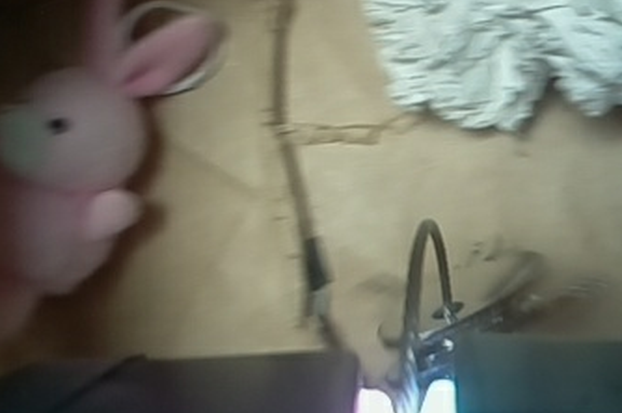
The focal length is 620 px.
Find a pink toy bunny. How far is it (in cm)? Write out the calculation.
Position in the image: (43, 213)
Edges: (14, 107), (137, 218)
Span in the image = √((137 − 14)² + (218 − 107)²) = 166 px
True span ≈ 4.3 cm
Distance from the camera = focal length × true span / span in the image = 620 × 4.3 / 166 = 16.1 cm
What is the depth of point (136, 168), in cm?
17.3
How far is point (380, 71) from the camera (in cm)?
17.4
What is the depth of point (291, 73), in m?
0.177
